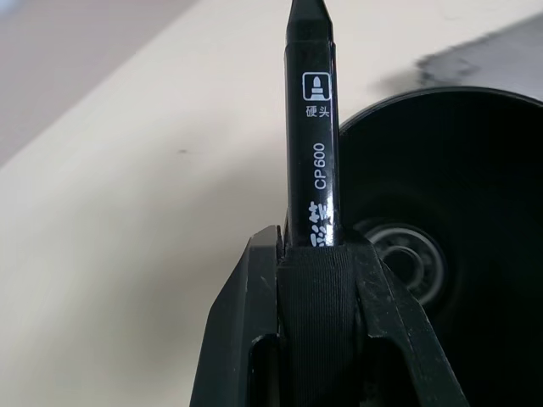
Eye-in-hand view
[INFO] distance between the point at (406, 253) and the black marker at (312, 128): 11cm
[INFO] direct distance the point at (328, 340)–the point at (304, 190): 3cm
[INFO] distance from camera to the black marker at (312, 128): 8cm
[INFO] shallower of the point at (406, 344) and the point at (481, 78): the point at (406, 344)
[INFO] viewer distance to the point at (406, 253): 16cm
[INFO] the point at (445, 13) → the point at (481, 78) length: 7cm
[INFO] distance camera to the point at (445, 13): 22cm
